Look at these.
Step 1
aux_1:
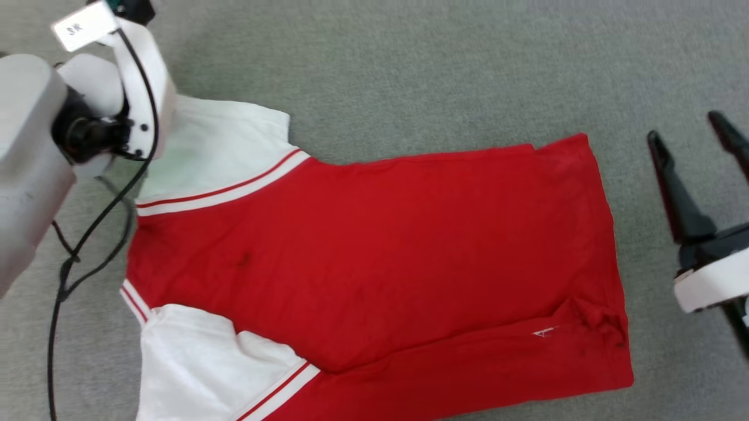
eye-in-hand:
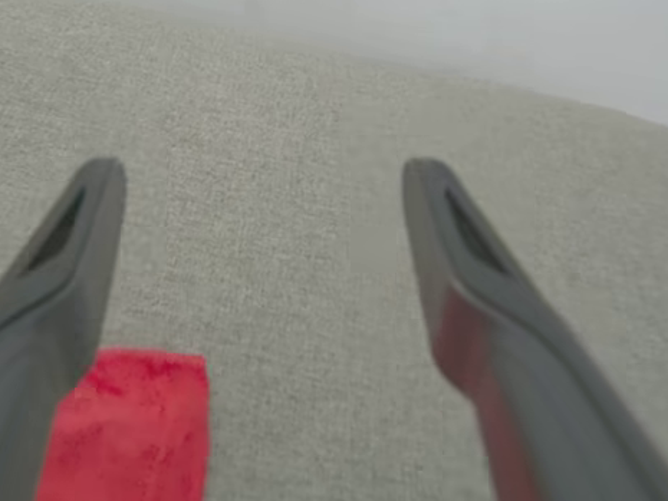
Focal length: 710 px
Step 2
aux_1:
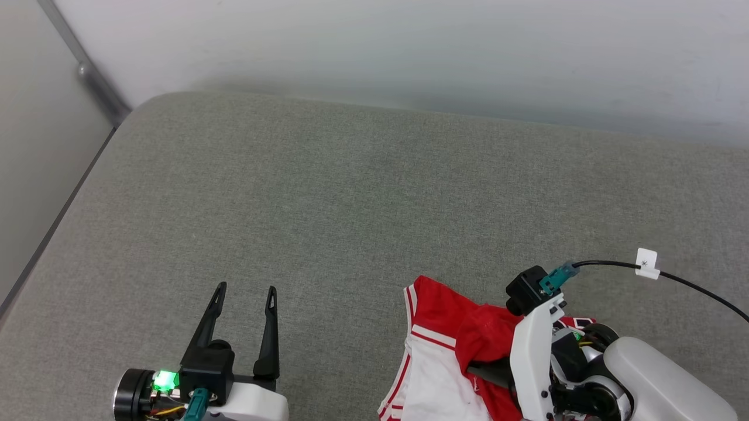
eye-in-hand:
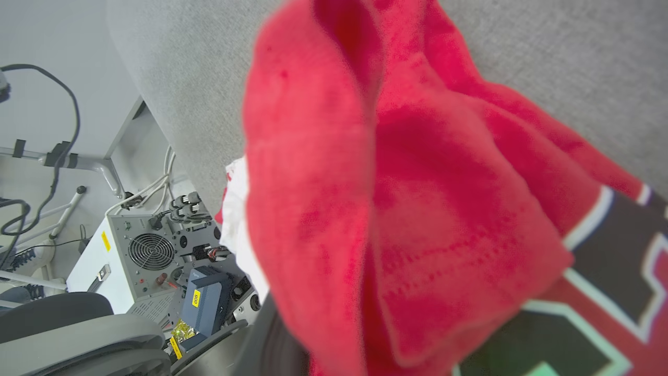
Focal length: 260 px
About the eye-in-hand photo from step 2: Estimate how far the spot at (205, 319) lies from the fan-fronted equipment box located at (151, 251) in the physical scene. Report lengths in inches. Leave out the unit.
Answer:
12.1
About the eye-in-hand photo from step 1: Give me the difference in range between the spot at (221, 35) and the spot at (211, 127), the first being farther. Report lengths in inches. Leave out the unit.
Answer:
2.4
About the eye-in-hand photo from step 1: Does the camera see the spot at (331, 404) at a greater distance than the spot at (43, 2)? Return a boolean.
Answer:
false
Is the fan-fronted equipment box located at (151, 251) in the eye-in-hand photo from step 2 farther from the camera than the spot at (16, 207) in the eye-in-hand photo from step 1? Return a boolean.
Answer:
true
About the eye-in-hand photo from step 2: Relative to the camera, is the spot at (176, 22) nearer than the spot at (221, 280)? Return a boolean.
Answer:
true
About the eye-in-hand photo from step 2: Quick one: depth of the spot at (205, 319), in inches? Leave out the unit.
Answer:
18.4
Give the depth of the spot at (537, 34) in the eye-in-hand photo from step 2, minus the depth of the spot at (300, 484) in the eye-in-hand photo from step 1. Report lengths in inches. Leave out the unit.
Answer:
-4.9
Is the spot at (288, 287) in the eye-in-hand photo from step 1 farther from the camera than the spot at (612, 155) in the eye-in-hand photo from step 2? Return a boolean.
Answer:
true
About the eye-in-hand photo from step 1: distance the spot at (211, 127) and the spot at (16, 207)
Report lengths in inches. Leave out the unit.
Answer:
3.8
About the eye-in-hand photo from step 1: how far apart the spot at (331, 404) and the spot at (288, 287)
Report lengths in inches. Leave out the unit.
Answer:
1.8
